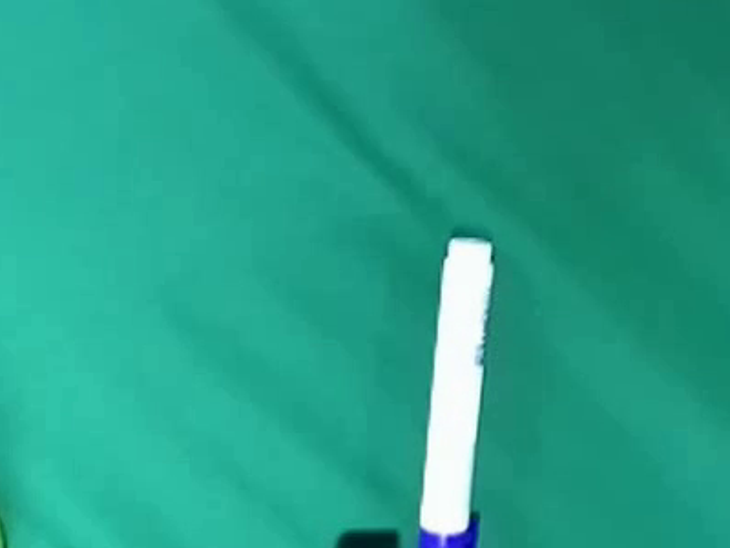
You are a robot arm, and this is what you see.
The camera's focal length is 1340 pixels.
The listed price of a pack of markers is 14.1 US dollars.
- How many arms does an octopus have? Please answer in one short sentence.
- An octopus has eight arms.
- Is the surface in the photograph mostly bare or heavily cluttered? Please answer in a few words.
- Mostly bare
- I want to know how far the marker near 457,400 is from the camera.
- roughly 42.3 centimeters
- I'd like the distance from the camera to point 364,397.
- roughly 43.1 centimeters
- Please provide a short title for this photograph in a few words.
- Marker on a Green Surface
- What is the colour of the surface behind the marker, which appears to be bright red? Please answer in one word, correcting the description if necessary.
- Green
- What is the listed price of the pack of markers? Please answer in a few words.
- 14.1 US dollars
